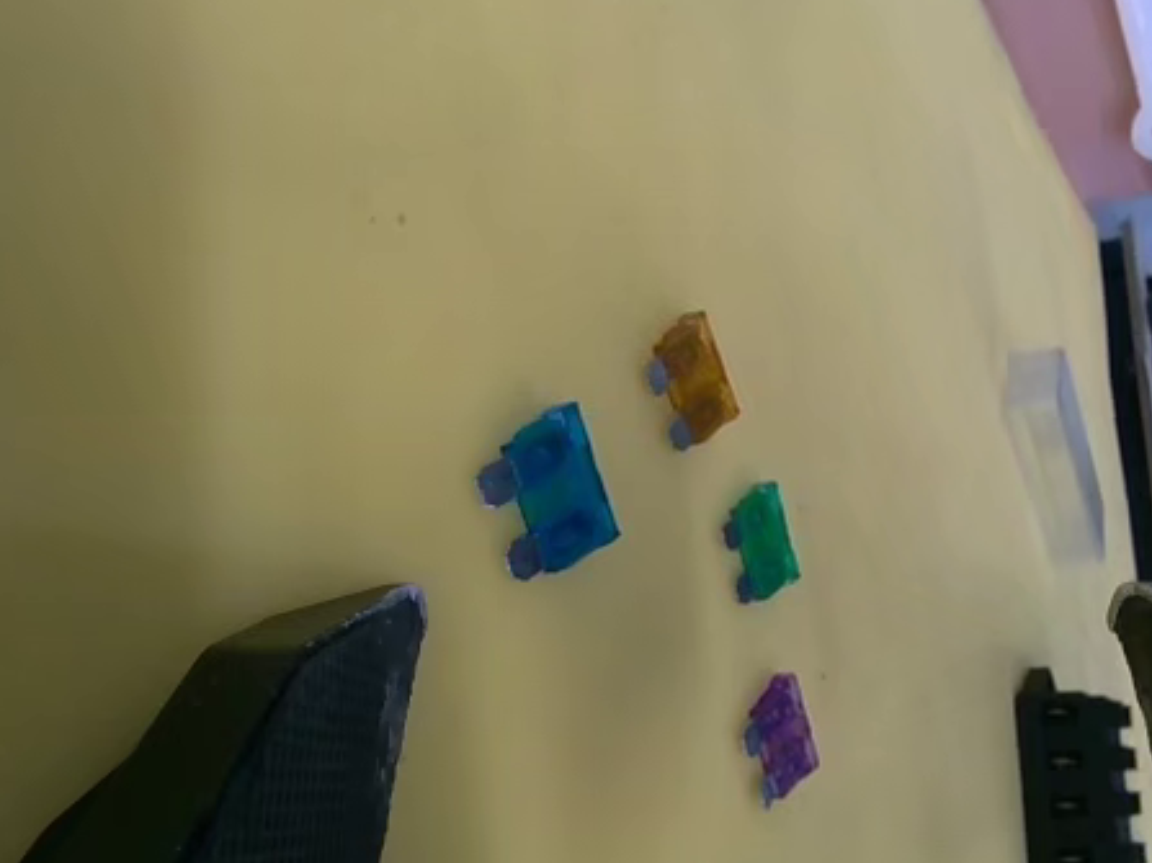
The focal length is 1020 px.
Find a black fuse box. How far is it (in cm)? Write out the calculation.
Position in the image: (1078, 838)
Edges: (1027, 838), (1132, 829)
Size in the image = √((1132 - 1027)² + (838 - 829)²) = 105 px
True size ≈ 3.3 cm
Depth = focal length × true size / size in the image = 1020 × 3.3 / 105 = 32.1 cm
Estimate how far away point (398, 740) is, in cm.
9.1
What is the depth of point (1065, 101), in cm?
63.7
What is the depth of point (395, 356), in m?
0.108
